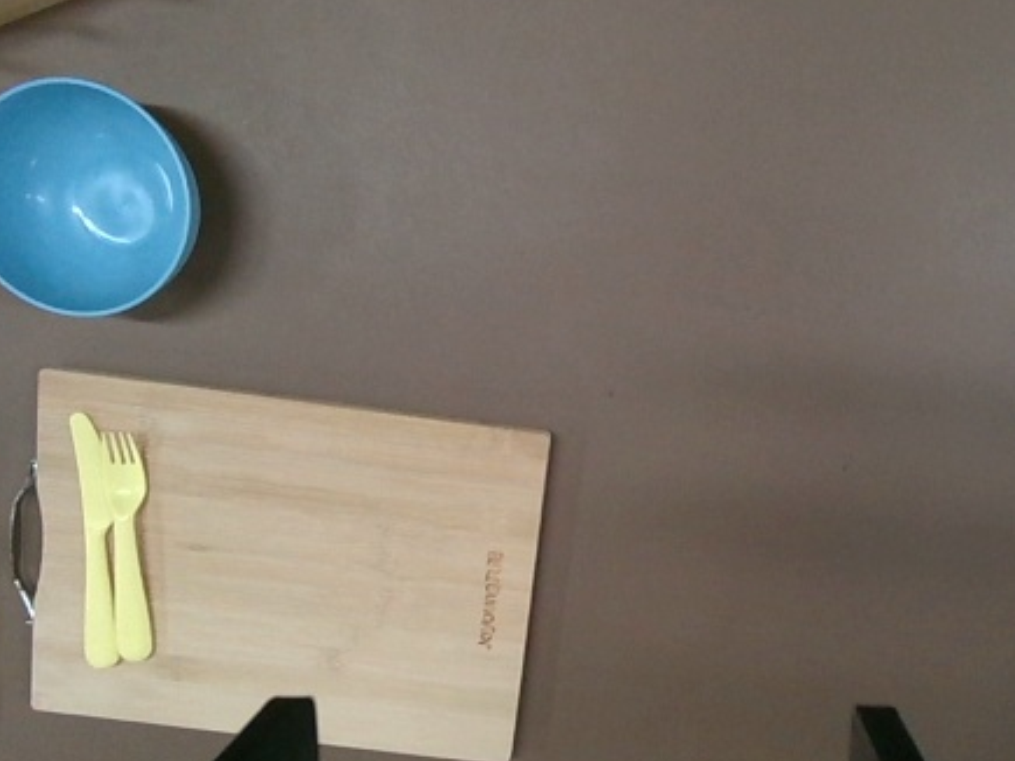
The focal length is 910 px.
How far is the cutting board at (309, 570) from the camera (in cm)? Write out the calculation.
Actual span: about 32.4 cm
Endpoints: (43, 539), (530, 596)
Span in the image = sqrt((530 - 43)^2 + (596 - 539)^2) = 490 px
Distance = focal length * actual span / span in the image = 910 * 32.4 / 490 = 60.2 cm
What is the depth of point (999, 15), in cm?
57.2
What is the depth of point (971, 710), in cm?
65.2
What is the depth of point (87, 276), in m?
0.56
